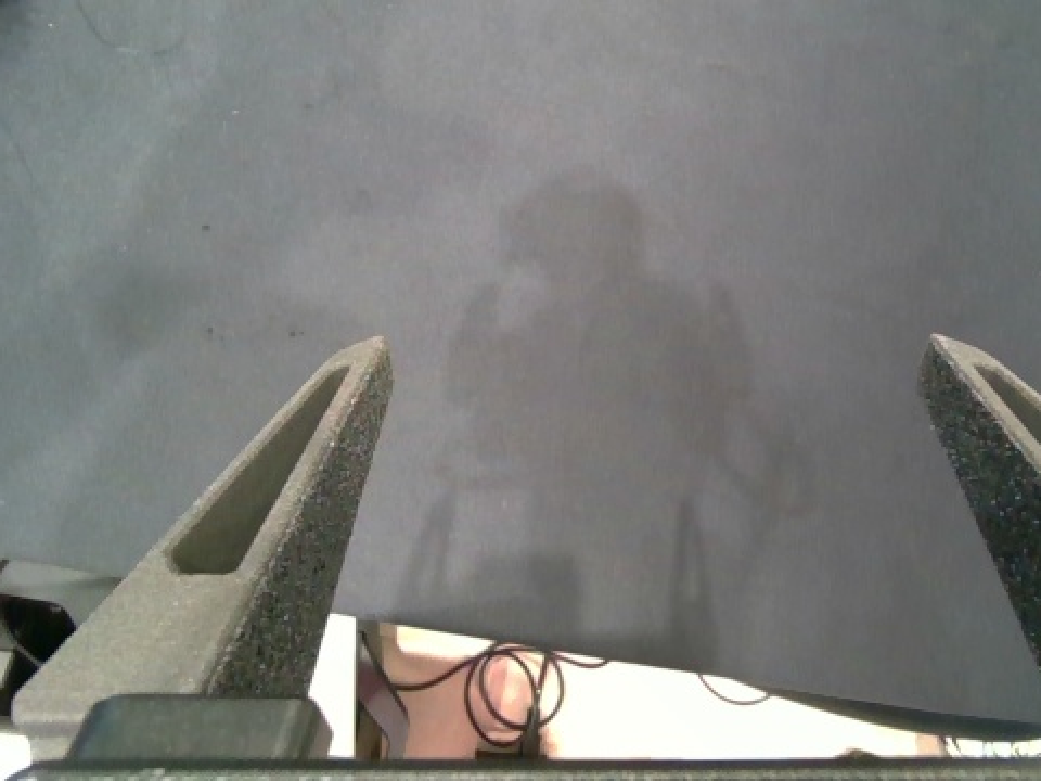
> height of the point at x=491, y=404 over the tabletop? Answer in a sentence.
It's 0 mm up.
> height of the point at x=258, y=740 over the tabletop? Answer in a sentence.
Its height is 231 mm.
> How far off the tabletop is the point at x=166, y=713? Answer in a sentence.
It's 229 mm up.
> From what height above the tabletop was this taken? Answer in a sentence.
The camera is at 297 mm.
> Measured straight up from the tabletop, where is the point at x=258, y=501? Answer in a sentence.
Its height is 202 mm.
